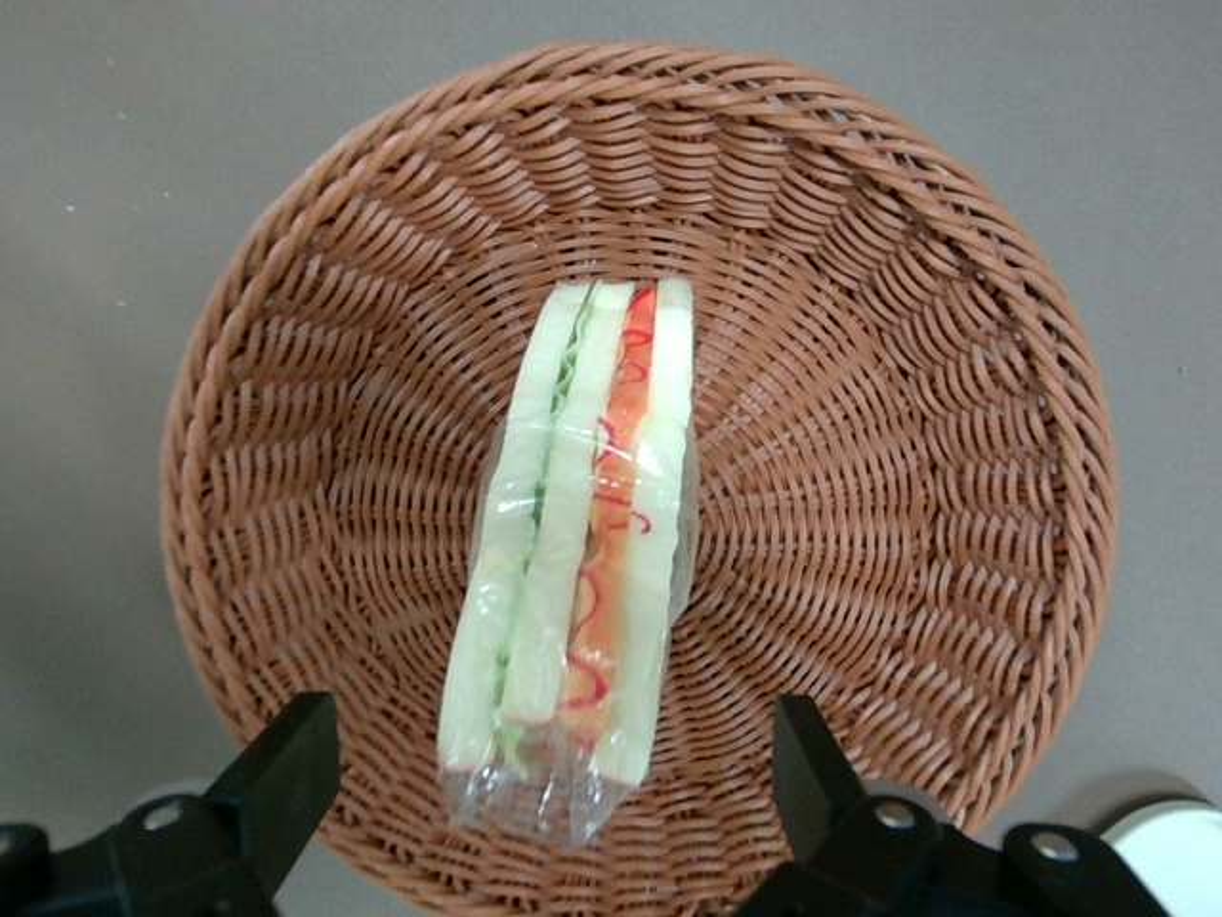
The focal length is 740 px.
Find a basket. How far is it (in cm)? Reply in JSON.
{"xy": [917, 381], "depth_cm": 25.3}
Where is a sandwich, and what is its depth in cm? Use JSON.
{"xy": [573, 572], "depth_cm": 17.5}
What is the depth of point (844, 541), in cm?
26.4
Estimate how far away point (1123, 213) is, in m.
0.26
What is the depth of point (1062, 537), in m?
0.22
